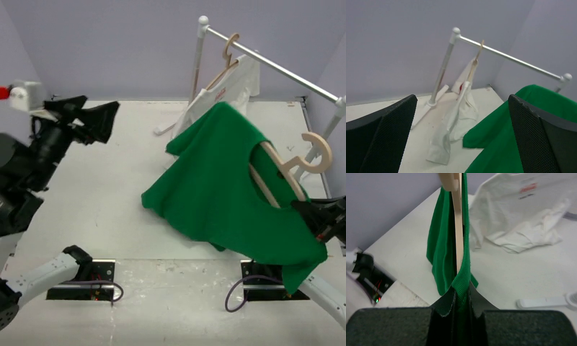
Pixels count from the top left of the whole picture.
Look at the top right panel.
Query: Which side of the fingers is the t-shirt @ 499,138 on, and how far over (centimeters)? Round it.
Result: Around 8 centimeters to the right.
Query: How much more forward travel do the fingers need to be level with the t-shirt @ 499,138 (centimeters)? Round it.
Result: It's 6 centimeters.
